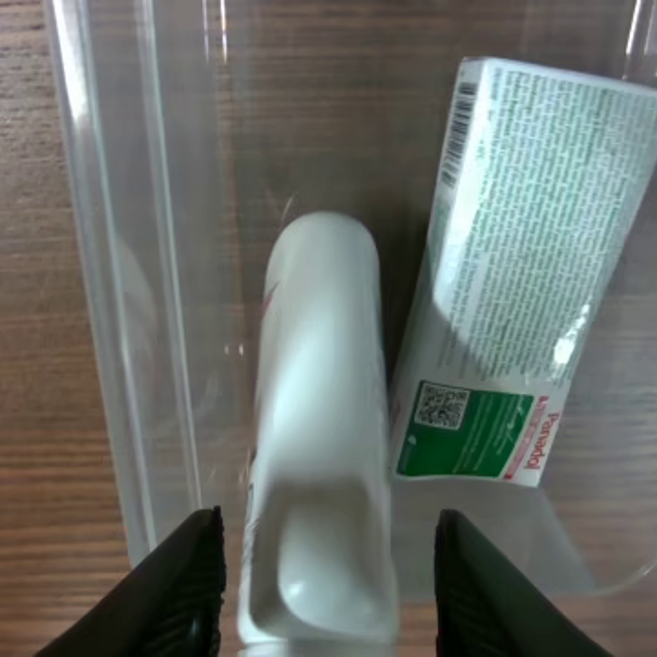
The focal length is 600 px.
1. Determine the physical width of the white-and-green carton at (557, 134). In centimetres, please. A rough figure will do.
5 cm
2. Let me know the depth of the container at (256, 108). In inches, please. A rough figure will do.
7 in
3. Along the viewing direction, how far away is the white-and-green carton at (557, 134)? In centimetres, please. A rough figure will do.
14 cm
